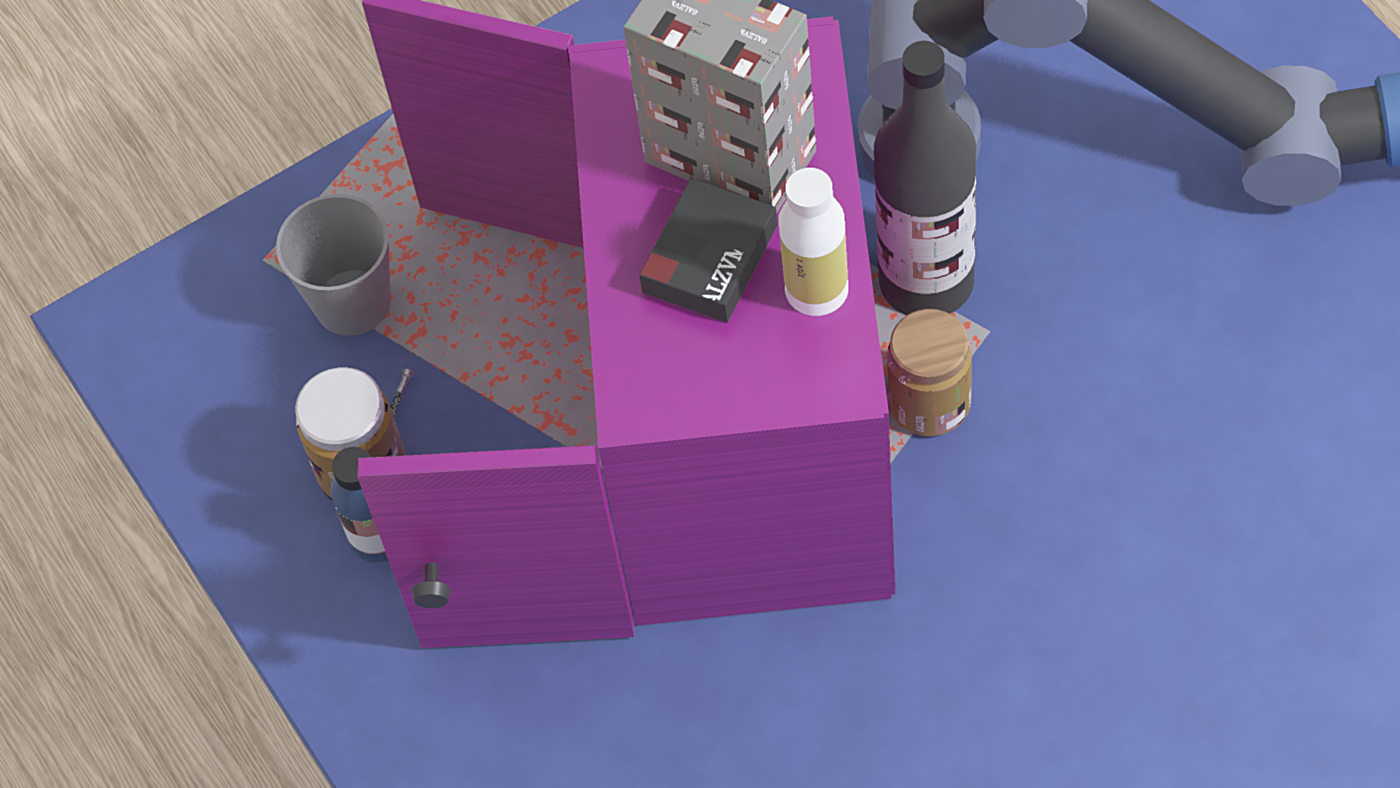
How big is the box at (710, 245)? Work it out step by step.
Physical size: about 8.9 cm
Edges: (680, 306), (736, 194)
Apparent size = sqrt((736 - 680)^2 + (306 - 194)^2) = 125 px
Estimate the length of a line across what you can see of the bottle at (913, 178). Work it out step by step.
Physical size: about 7.5 cm
Edges: (874, 178), (975, 178)
Apparent size = 975 - 874 = 101 px
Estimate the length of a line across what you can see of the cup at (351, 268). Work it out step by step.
Physical size: about 10.9 cm
Edges: (305, 203), (384, 316)
Apparent size = sqrt((384 - 305)^2 + (316 - 203)^2) = 138 px
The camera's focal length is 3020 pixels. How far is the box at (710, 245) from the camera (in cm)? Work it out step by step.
Depth = focal length * physical size / apparent size = 3020 * 8.9 / 125 = 215.0 cm
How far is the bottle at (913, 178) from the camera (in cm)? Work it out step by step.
Depth = focal length * physical size / apparent size = 3020 * 7.5 / 101 = 224.3 cm
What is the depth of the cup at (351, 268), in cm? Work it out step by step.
Depth = focal length * physical size / apparent size = 3020 * 10.9 / 138 = 238.5 cm
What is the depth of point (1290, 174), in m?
2.337
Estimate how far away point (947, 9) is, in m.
2.276
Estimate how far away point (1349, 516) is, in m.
2.274
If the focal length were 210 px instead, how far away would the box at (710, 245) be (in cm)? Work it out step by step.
Depth = focal length * physical size / apparent size = 210 * 8.9 / 125 = 15.0 cm
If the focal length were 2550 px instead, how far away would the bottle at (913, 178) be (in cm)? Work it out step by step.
Depth = focal length * physical size / apparent size = 2550 * 7.5 / 101 = 189.4 cm
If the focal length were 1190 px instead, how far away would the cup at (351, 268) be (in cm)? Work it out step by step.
Depth = focal length * physical size / apparent size = 1190 * 10.9 / 138 = 94.0 cm
